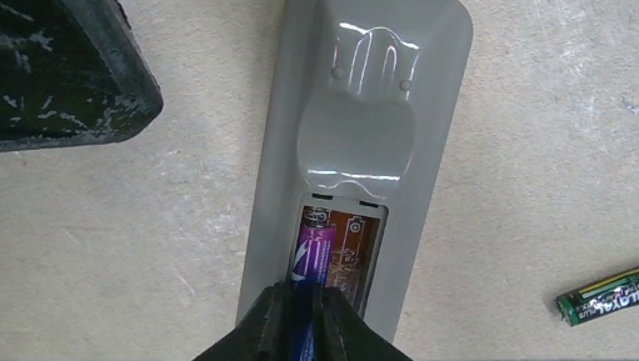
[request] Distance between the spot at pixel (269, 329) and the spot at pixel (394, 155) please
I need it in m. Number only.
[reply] 0.06
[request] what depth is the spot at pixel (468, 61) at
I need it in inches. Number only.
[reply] 6
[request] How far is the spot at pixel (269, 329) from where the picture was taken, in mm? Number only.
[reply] 99
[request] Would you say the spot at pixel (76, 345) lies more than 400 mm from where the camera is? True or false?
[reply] False.
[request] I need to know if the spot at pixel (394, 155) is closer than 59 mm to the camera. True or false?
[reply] False.
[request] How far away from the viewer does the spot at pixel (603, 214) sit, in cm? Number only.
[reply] 17
